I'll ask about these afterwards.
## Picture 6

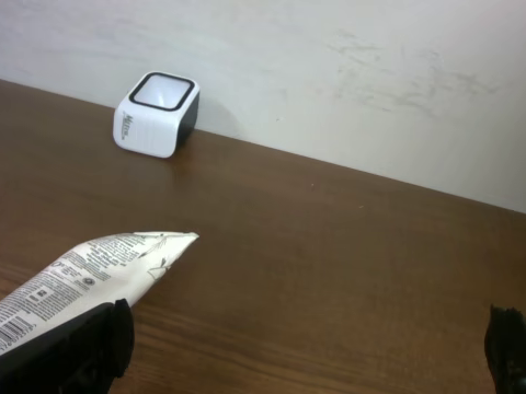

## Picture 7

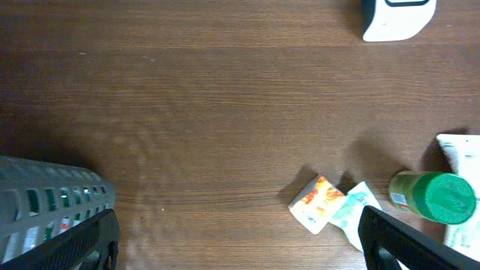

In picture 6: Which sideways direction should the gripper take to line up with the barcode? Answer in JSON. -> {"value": "left"}
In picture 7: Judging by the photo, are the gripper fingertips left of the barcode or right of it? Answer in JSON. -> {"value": "left"}
